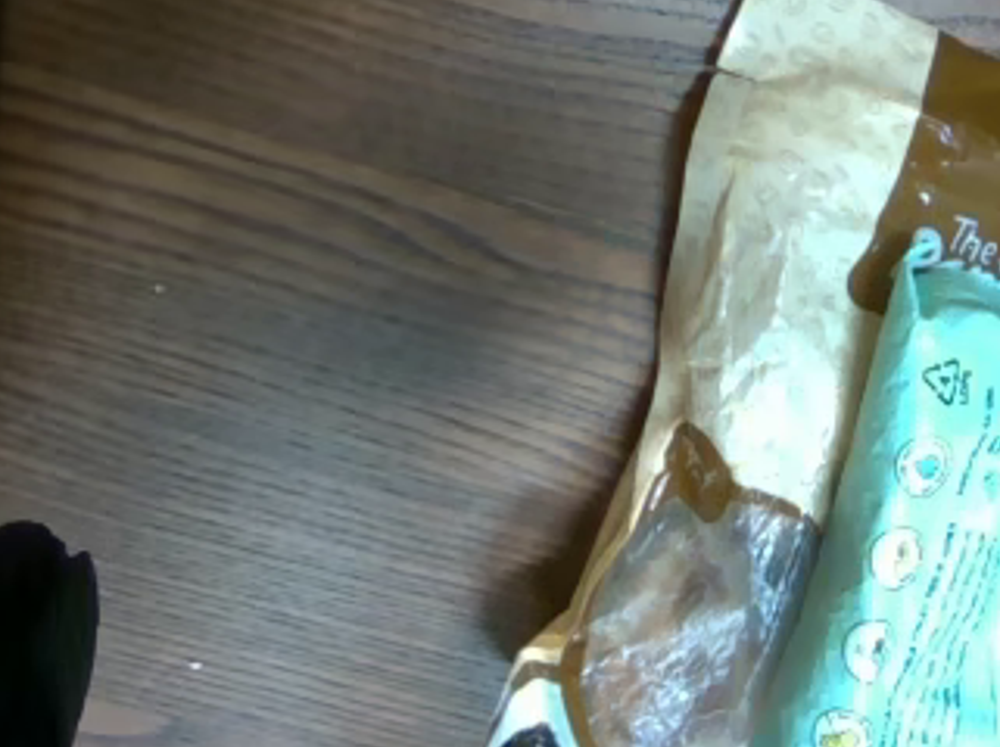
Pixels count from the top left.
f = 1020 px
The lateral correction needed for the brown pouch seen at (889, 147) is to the right.
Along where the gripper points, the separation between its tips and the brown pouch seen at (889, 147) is 127 mm.
